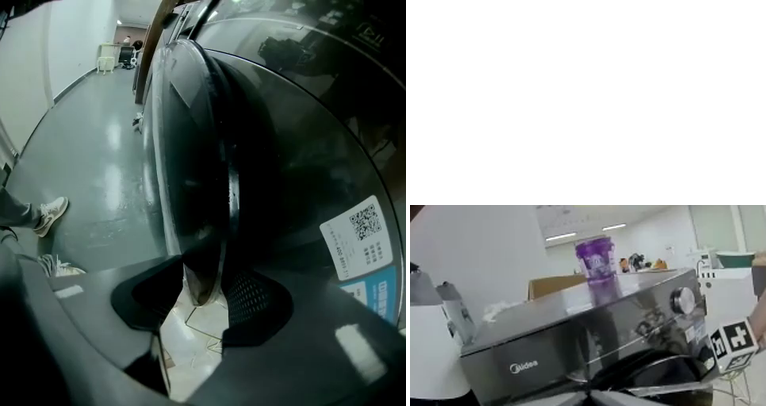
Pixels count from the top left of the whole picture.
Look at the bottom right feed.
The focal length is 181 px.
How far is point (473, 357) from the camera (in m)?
0.262
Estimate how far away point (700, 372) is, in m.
0.383
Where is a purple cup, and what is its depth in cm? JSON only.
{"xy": [594, 258], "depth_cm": 70.8}
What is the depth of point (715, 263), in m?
4.626
